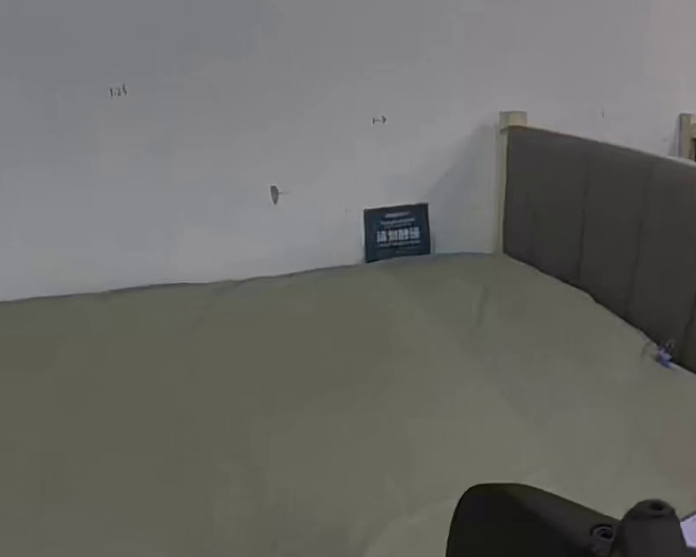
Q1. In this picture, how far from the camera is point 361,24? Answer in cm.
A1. 108.3 cm

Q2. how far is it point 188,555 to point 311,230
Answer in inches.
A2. 34.7 in

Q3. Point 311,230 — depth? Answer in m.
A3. 1.219 m

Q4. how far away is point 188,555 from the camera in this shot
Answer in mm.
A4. 435 mm

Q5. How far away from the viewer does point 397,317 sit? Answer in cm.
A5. 94.3 cm

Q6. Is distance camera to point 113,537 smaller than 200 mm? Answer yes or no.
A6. no

